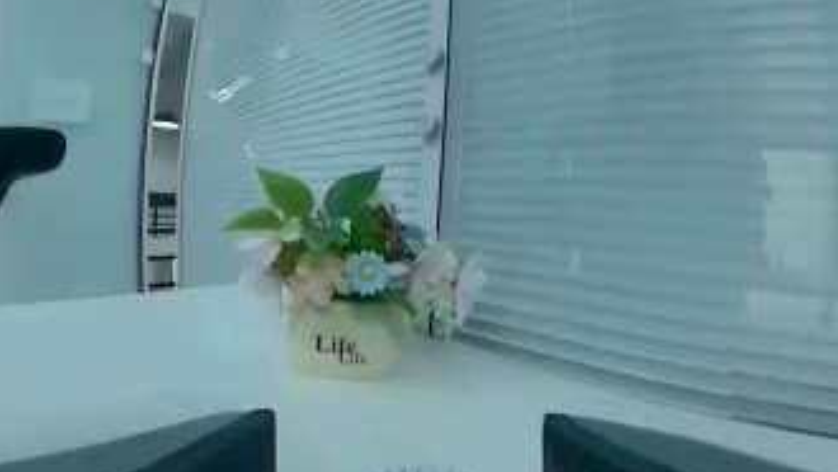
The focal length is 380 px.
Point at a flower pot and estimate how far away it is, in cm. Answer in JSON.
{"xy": [346, 343], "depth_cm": 34.9}
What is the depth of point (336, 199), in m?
0.339
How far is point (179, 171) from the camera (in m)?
1.225
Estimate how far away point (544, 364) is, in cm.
41.0
